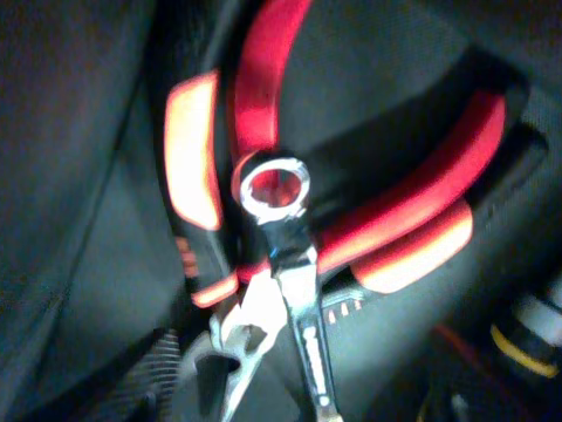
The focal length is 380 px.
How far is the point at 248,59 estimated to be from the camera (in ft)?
0.278

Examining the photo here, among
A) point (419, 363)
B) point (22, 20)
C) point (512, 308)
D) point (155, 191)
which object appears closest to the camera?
point (22, 20)

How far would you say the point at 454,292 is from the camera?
13.8 cm

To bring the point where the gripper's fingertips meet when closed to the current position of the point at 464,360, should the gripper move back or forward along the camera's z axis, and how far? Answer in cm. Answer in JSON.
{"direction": "back", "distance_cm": 2.3}

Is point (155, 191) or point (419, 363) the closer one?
point (155, 191)

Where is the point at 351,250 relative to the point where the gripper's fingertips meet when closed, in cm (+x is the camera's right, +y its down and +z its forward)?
(1.5, -2.3, 1.2)

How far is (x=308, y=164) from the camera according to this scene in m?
0.108

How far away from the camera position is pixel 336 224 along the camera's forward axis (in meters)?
0.110

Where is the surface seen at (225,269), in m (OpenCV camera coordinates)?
(-0.015, 0.016, 0.104)

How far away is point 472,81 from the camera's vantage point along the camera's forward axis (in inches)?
3.88

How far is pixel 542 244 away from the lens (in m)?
0.129

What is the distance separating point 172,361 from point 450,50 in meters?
0.105

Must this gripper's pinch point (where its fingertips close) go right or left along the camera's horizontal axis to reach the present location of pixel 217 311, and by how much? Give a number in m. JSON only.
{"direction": "left", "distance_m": 0.023}

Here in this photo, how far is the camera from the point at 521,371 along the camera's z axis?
130 mm

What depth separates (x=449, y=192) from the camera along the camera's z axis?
0.100 meters

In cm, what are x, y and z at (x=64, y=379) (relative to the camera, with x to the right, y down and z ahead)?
(-8.1, 6.3, 14.7)

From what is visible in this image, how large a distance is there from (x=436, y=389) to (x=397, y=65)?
0.263 ft

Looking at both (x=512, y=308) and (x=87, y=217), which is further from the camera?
(x=512, y=308)

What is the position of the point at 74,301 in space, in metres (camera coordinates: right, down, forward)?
(-0.067, 0.030, 0.128)

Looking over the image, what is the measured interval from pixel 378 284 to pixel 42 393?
0.135 metres

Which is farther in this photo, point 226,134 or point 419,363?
point 419,363

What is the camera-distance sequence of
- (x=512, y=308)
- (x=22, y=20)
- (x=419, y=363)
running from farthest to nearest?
(x=419, y=363), (x=512, y=308), (x=22, y=20)

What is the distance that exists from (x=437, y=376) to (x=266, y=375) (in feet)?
0.275

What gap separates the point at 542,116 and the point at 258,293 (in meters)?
0.096

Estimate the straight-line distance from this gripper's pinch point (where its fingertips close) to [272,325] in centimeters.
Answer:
2.2

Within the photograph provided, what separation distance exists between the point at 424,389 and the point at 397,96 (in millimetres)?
135

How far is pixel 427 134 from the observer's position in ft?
0.346
